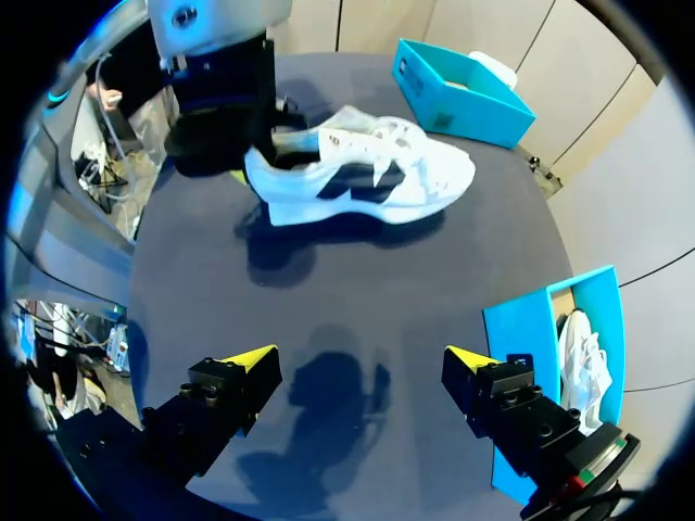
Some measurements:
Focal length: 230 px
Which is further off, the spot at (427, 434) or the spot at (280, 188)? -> the spot at (427, 434)
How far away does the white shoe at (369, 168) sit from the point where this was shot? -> 9.0 inches
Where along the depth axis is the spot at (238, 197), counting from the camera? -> 13.6 inches
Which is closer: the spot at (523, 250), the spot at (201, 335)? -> the spot at (201, 335)
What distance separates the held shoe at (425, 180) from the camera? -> 10.0 inches
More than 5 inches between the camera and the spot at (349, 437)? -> yes
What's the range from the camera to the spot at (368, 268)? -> 13.1 inches
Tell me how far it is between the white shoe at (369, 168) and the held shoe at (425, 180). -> 2.8 inches
